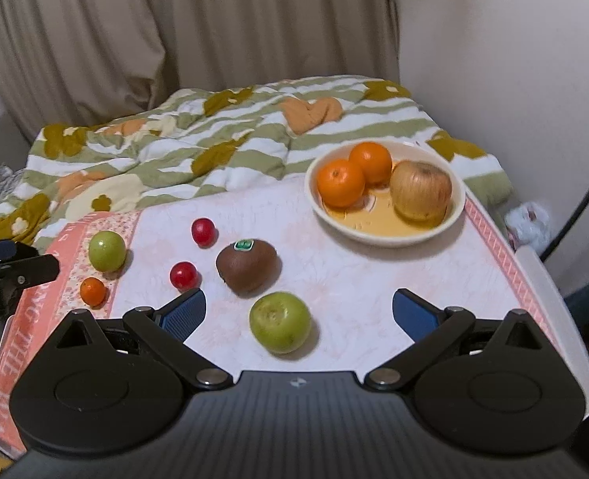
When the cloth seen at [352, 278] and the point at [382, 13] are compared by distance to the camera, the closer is the cloth seen at [352, 278].
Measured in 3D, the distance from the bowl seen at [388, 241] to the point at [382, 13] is 1.323 metres.
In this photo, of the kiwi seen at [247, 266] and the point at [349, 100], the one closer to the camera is the kiwi seen at [247, 266].
